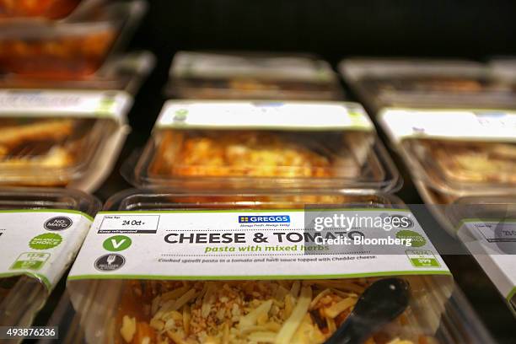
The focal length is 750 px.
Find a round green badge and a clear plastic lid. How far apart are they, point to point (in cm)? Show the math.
Round green badge: pixel (45, 241), depth: about 35.6 cm
Clear plastic lid: pixel (264, 148), depth: about 47.9 cm
Offset in the image plane: about 11.5 cm
Depth offset = 47.9 - 35.6 = 12.3 cm
Distance = sqrt(offset in the image plane^2 + depth offset^2) = sqrt(11.5^2 + 12.3^2) = 16.8 cm
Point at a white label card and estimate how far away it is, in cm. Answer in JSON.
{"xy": [254, 246], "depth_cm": 35.2}
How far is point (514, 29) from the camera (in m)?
0.61
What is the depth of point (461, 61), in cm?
63.4
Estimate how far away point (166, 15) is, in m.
0.60
